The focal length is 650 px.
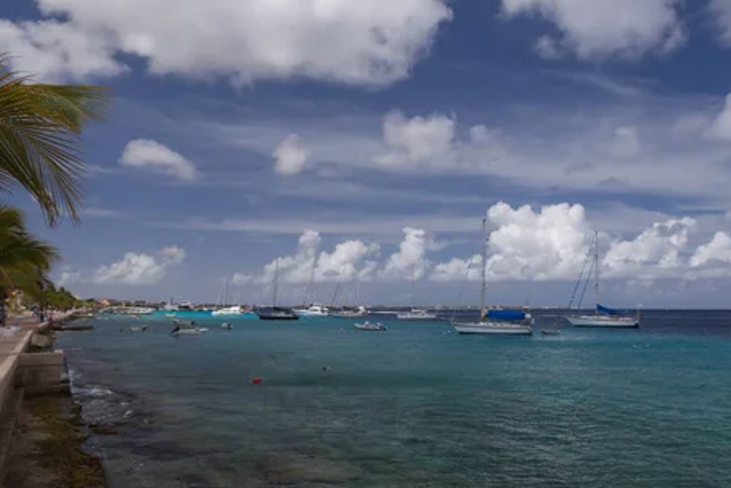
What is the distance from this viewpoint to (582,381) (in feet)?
144

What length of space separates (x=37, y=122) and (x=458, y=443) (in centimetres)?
1979

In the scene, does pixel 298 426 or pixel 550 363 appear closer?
pixel 298 426

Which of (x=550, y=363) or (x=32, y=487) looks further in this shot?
(x=550, y=363)

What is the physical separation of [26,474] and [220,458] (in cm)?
537

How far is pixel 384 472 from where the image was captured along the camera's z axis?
720 inches

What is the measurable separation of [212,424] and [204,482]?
8.55 m

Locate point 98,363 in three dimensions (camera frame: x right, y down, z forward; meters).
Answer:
(-19.80, 8.89, 50.21)

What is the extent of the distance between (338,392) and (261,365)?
17631 mm

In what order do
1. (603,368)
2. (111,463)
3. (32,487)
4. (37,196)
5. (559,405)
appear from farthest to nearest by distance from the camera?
1. (603,368)
2. (559,405)
3. (111,463)
4. (32,487)
5. (37,196)

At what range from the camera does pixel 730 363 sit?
192 feet

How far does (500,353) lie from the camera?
223 feet

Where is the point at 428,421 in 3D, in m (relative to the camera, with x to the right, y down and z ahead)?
(2.62, 7.32, 27.00)

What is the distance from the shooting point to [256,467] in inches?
724

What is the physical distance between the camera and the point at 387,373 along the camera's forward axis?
155 feet

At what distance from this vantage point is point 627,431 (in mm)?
25482

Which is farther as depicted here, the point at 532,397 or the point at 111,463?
the point at 532,397

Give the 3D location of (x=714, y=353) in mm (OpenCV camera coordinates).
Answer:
(38914, 12292, 70571)

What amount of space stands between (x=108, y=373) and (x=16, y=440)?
84.1ft

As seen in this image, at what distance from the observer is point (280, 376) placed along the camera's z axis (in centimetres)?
4370

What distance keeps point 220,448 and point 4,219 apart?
9259mm

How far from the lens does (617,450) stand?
71.7ft

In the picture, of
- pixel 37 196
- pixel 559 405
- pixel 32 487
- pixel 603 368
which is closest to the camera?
pixel 37 196
